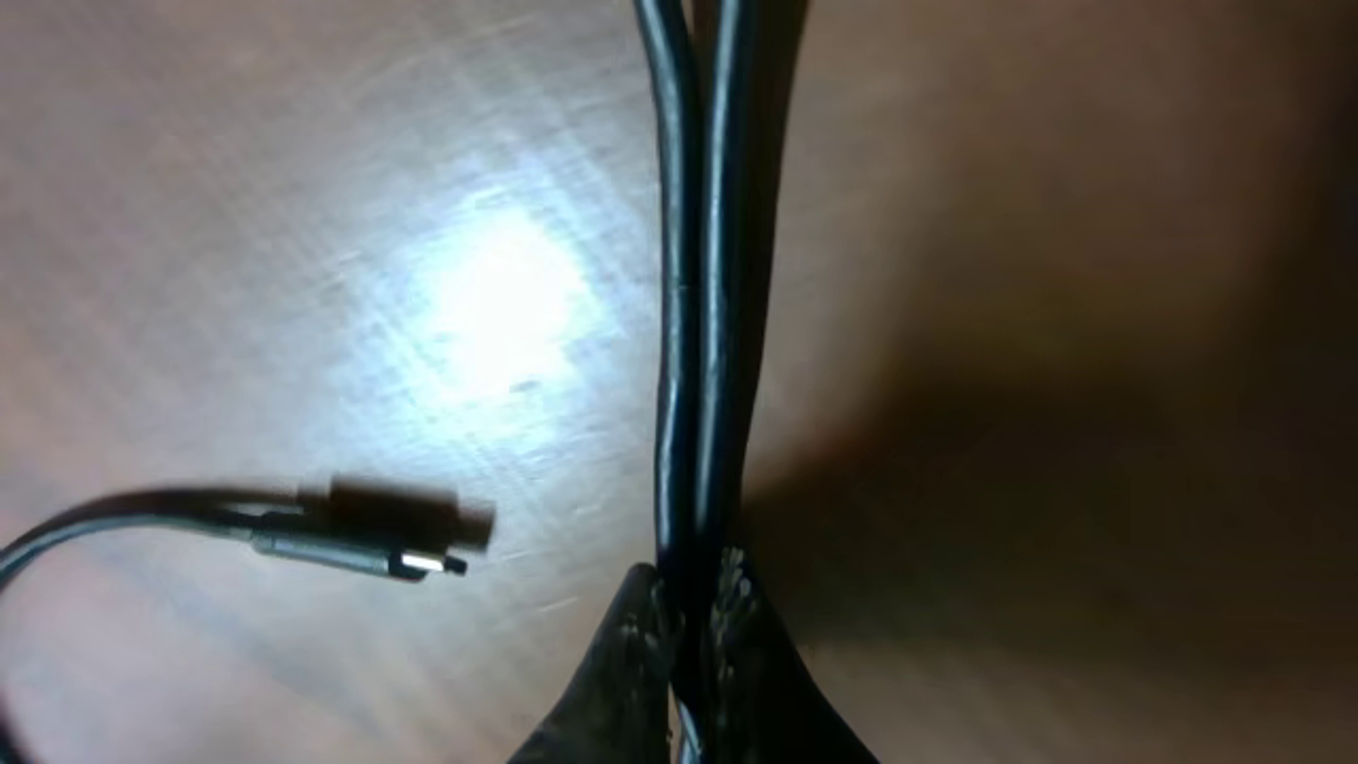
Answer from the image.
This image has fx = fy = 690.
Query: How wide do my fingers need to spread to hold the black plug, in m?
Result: roughly 0.014m
